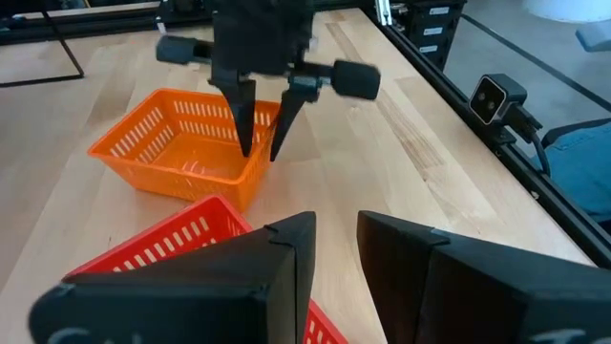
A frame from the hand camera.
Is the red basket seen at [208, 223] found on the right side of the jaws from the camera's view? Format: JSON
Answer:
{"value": false}
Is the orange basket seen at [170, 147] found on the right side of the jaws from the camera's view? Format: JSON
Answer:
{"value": false}
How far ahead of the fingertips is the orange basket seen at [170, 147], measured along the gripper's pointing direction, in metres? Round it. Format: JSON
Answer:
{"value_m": 0.26}
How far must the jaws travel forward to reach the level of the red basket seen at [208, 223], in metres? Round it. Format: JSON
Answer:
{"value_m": 0.11}
